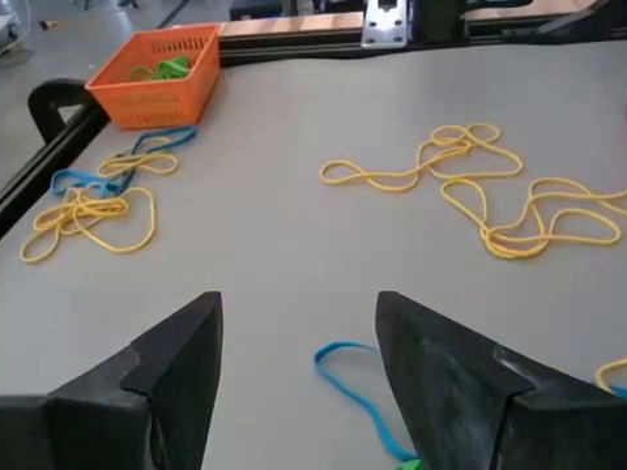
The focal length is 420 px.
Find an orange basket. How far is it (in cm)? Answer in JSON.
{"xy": [158, 103], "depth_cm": 42.6}
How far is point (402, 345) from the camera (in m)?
0.089
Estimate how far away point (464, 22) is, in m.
0.474
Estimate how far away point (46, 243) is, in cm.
34.4
